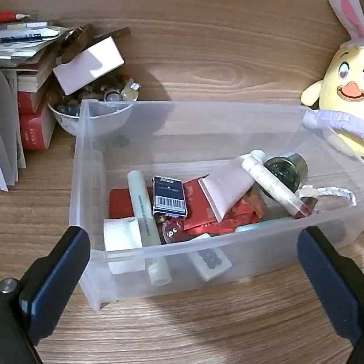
Operator: How far off is the red-and-white marker at (1, 15) from whoever took this picture?
A. 15.5 cm
B. 23.5 cm
Robot: B.
Operator: What is the depth value of the wooden worktop at (194, 355)?
A. 9.3 cm
B. 14.7 cm
Robot: B.
Operator: To pick up the black barcode box at (170, 200), how wide is it across?
A. 13.1 cm
B. 7.8 cm
C. 4.7 cm
D. 2.8 cm
Robot: D.
Operator: Between the small white open box at (88, 66) and the black barcode box at (170, 200), which is nearer the lens?
A. the small white open box
B. the black barcode box
Robot: B.
